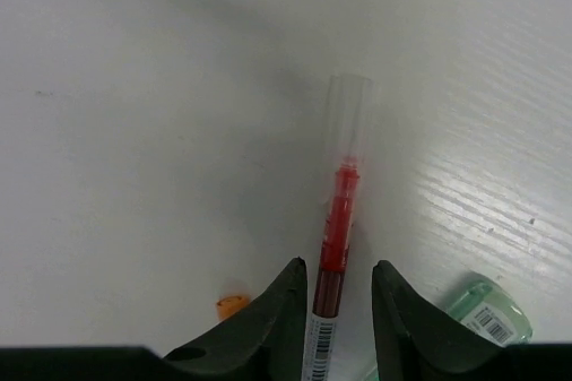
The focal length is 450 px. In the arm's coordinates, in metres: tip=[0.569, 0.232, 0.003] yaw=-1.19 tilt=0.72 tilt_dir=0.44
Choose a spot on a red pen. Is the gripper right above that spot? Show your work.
Red pen: pixel (351, 91)
Spot straight below the gripper: (340, 261)
Gap right in the picture ≈ 0.004 m
Gap up in the picture ≈ 0.060 m
Picture right, in the arm's axes = (cos(yaw), sin(yaw)) = (cos(-1.19), sin(-1.19)) = (0.372, -0.928)
Picture up, in the arm's axes = (-sin(yaw), cos(yaw)) = (0.928, 0.372)
Move = gap right · picture right + gap up · picture up = 0.004 · (0.372, -0.928) + 0.060 · (0.928, 0.372) = (0.057, 0.019) m
New position = tip + move = (0.569, 0.232) + (0.057, 0.019) = (0.626, 0.251) m
Distance to move = √(0.057² + 0.019²) = 0.060 m
Lined up (within 0.02 m)? 0.060 ≥ 0.02, so no
